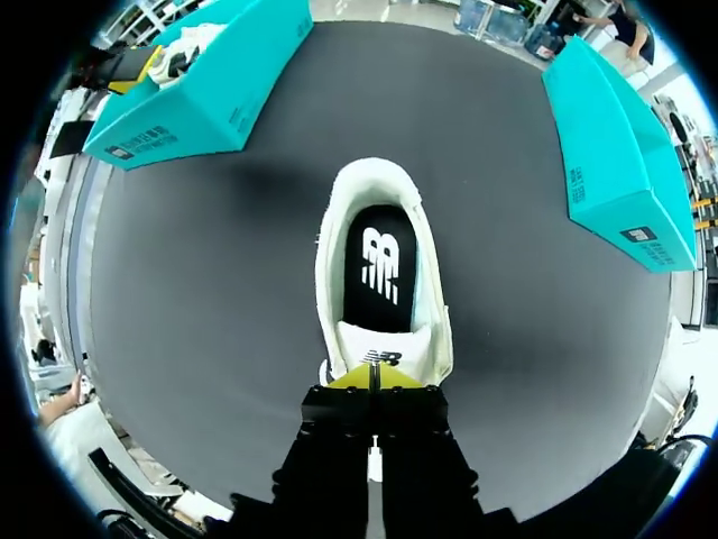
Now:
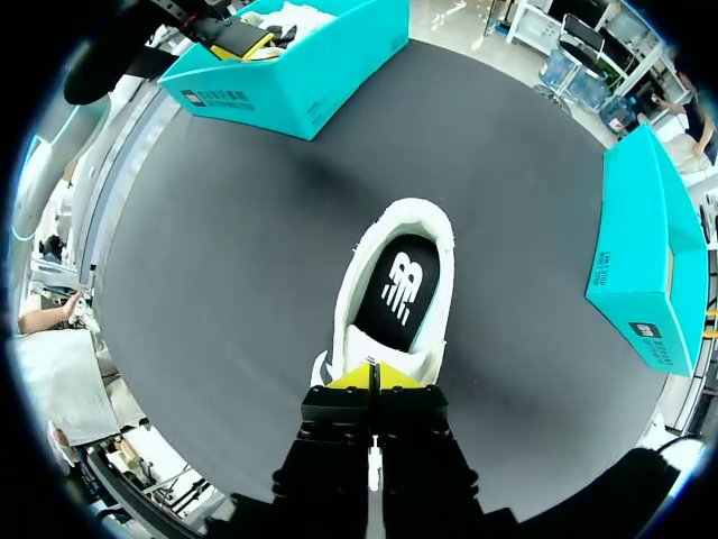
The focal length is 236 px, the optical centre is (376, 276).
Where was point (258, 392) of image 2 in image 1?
[275, 422]
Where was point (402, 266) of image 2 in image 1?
[373, 242]
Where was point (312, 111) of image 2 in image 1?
[234, 119]
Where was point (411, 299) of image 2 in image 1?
[394, 274]
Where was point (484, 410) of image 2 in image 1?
[506, 361]
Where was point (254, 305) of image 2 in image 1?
[238, 336]
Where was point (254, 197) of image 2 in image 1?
[202, 226]
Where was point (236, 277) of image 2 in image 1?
[211, 314]
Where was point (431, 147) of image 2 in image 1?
[365, 115]
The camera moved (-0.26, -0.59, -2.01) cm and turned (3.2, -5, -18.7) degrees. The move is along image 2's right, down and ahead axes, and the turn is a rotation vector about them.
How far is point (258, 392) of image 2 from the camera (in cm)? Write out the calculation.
Same point in image 1: (275, 422)
Lens distortion: too large to triangulate
Depth ≈ 25.0 cm
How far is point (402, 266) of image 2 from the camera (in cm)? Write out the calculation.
Same point in image 1: (373, 242)
Lens distortion: small
Without the rotation = (373, 242) rotated by (-3.2, 5, 18.7) degrees = (402, 259)
Parallax in y = 259 − 266 = -7 px, too small to triangulate
Depth ≈ 20.6 cm
